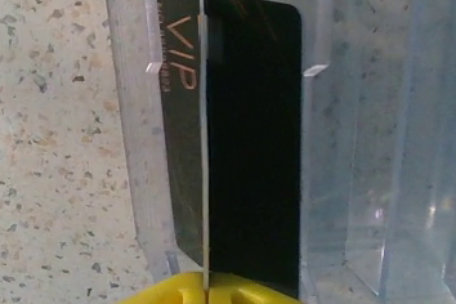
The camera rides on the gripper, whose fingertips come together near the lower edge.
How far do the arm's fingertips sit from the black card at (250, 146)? Around 0.03 m, I'd say.
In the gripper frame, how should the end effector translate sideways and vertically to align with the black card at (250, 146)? Go 0.01 m to the right and 0.03 m up.
